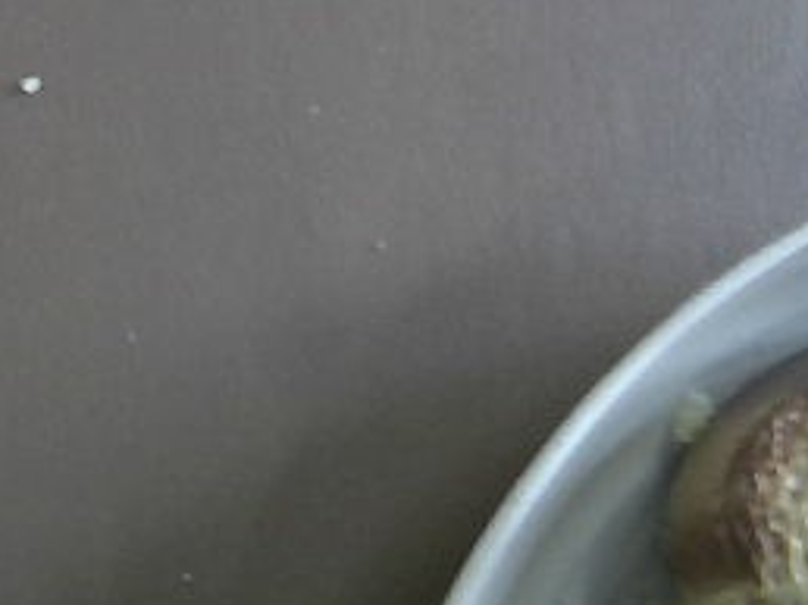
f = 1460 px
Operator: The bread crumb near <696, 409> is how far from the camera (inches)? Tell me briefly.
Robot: The camera is separated from the bread crumb near <696, 409> by 6.8 inches.
